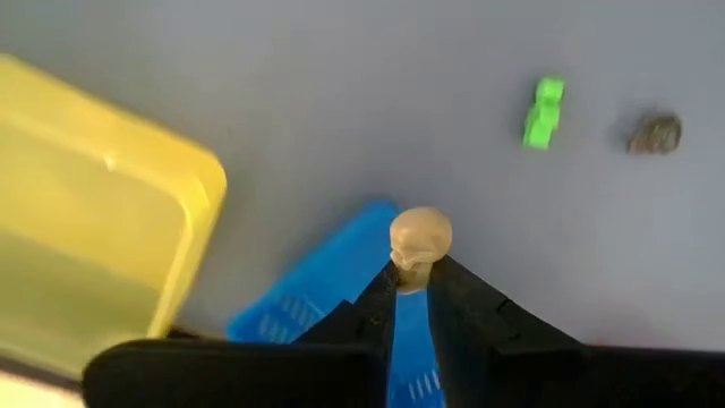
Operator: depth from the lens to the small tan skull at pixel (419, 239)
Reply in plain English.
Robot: The distance from the camera to the small tan skull at pixel (419, 239) is 0.097 m.
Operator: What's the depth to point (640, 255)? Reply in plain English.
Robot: The distance from the camera to point (640, 255) is 0.234 m.
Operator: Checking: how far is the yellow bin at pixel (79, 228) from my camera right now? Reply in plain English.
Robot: The distance between the lens and the yellow bin at pixel (79, 228) is 0.230 m.
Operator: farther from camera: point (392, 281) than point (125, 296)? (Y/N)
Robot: N
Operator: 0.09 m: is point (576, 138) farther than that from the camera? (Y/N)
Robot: Y
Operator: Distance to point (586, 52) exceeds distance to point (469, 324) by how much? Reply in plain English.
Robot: Point (586, 52) is farther from the camera than point (469, 324) by 0.119 m.
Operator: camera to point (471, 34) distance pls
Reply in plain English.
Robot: Relative to the camera, point (471, 34) sits at a depth of 0.186 m.
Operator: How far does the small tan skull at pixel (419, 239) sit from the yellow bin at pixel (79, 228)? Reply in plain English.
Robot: The actual distance between the yellow bin at pixel (79, 228) and the small tan skull at pixel (419, 239) is close to 0.236 m.
